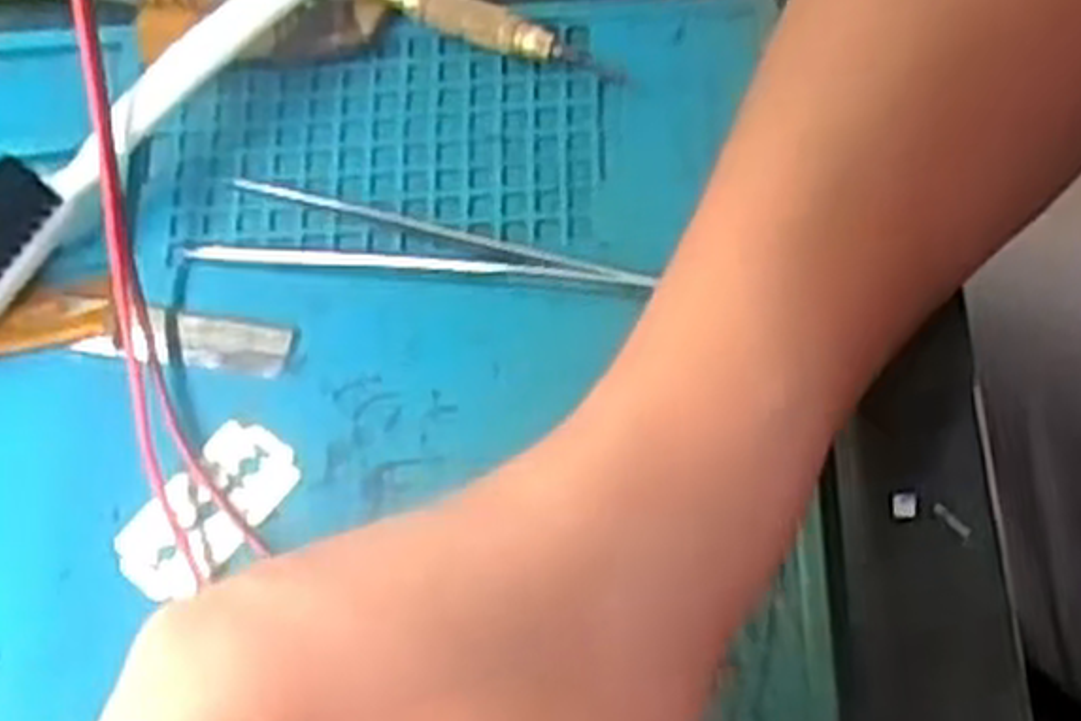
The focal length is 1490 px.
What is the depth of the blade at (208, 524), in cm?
32.7
